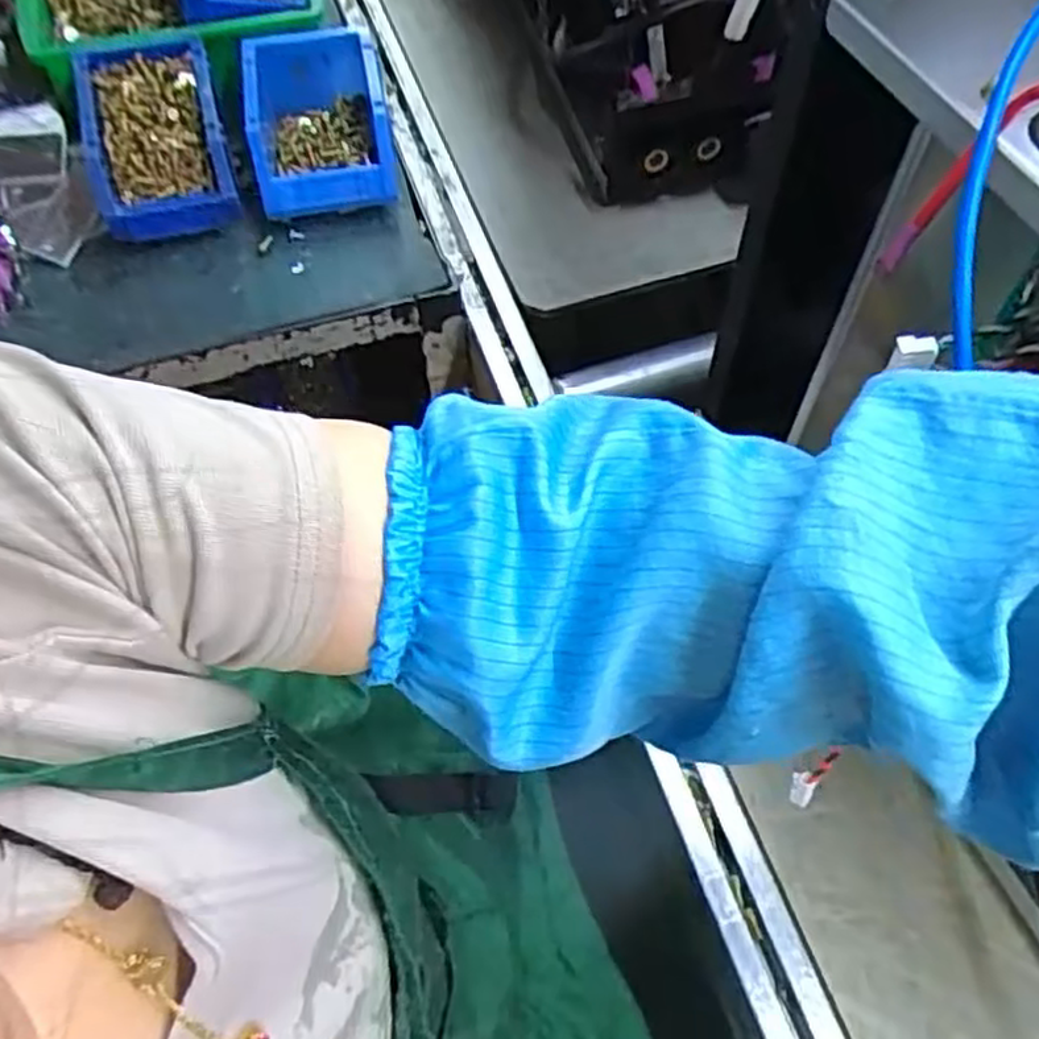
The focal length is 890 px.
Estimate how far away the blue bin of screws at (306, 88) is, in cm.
72.9
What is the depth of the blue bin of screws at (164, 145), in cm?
71.0
